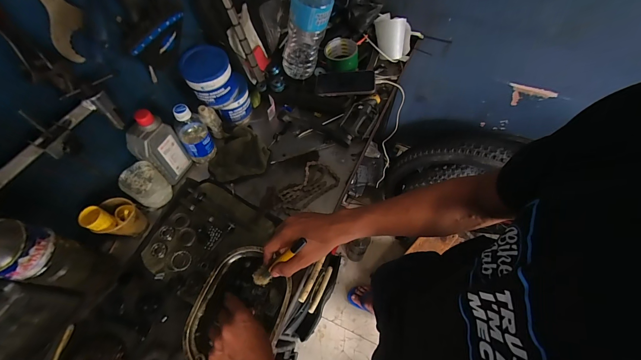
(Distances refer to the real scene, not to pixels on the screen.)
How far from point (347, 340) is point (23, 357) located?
1066 mm

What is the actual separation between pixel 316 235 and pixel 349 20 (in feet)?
2.115

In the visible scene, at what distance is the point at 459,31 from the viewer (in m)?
0.851

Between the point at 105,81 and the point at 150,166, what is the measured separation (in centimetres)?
18.7

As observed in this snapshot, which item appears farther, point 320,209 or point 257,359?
point 320,209

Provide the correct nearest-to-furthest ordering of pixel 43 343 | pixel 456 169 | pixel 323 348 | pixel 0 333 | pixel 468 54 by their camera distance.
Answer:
pixel 0 333
pixel 43 343
pixel 468 54
pixel 456 169
pixel 323 348

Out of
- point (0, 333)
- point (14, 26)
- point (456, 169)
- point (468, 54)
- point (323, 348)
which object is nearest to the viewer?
point (14, 26)

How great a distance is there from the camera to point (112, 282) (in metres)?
0.548

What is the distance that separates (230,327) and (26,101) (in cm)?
43.4

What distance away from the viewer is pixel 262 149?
2.266 feet

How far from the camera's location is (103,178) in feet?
1.735

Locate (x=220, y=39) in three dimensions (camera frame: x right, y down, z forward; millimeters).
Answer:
(-224, -318, 651)

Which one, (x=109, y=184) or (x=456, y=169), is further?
(x=456, y=169)

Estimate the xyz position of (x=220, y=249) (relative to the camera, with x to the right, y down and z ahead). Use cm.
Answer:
(-20.5, 14.3, 59.2)

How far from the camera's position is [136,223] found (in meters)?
0.577

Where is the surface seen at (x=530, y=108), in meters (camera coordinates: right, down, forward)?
(0.686, -0.235, 0.943)

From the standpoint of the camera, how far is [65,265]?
462mm

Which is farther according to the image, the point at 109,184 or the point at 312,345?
the point at 312,345

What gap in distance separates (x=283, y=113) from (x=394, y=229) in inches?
16.63

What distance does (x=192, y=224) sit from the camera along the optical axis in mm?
616

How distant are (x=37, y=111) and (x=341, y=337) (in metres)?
1.264

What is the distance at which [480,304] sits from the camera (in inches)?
10.33

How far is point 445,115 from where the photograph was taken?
111.0 cm
